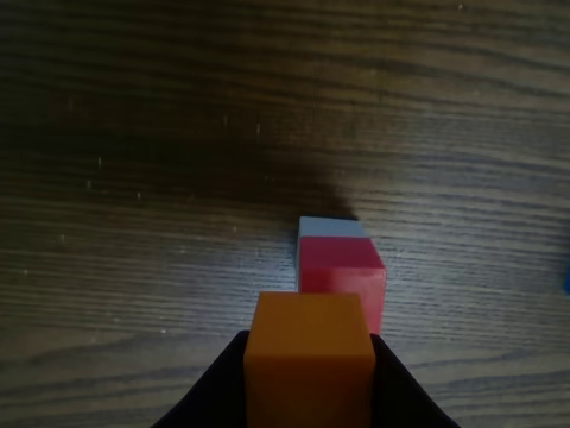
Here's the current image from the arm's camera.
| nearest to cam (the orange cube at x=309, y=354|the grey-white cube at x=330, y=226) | The orange cube. |
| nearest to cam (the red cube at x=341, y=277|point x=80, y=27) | The red cube at x=341, y=277. |
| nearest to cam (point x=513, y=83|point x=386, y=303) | Point x=513, y=83. |
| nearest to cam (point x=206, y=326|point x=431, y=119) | Point x=431, y=119. |
